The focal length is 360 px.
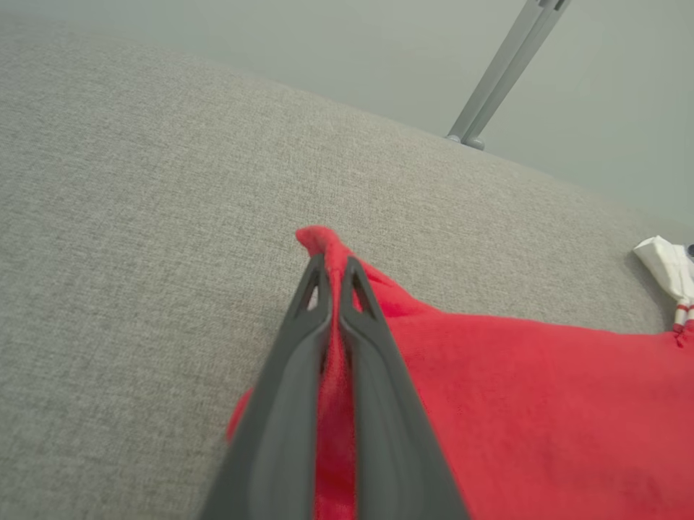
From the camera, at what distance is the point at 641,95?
59.5 centimetres

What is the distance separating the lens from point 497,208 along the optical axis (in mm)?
248

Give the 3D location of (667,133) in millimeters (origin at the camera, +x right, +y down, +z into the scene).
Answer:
(584, -230, 649)

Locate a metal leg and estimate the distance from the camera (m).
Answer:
(504, 72), 0.559 m

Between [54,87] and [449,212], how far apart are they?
242 millimetres

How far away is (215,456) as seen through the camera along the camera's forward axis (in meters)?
0.103

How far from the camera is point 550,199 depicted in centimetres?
29.3

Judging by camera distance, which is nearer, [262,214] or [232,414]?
[232,414]

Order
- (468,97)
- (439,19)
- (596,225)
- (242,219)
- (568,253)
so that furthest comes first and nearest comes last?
(468,97) > (439,19) > (596,225) > (568,253) > (242,219)

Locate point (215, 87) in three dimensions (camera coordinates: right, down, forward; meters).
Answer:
(-0.091, -0.120, 0.234)

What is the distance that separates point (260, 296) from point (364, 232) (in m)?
0.068

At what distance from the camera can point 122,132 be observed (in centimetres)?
17.4

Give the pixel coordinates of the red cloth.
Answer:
(335,375)

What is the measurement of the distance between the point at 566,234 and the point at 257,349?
0.235 metres

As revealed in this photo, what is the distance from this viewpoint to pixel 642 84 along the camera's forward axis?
0.579 m

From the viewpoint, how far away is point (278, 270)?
151 mm

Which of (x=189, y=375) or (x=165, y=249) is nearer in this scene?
(x=189, y=375)

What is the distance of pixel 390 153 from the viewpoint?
253 mm

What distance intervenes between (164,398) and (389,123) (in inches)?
10.40
